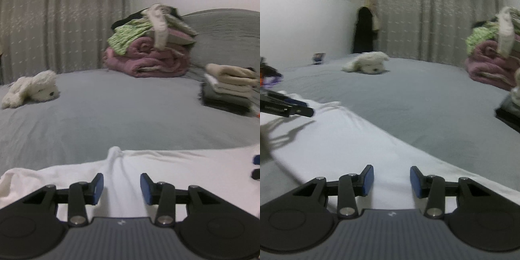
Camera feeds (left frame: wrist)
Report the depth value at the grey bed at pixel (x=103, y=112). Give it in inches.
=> It's roughly 15.4 inches from the lens.
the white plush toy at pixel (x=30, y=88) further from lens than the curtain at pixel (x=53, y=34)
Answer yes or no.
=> no
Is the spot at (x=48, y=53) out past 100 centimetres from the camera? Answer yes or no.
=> yes
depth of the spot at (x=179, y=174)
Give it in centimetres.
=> It's roughly 19.3 centimetres from the lens.
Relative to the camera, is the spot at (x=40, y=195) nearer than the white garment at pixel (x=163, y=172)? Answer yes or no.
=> yes
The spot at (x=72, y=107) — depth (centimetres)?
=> Around 42.7 centimetres.
